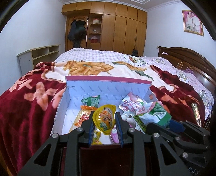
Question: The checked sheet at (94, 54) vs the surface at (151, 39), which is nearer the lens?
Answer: checked sheet at (94, 54)

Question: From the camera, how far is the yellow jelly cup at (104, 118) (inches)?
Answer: 4.0

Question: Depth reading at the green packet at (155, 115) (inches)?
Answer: 3.9

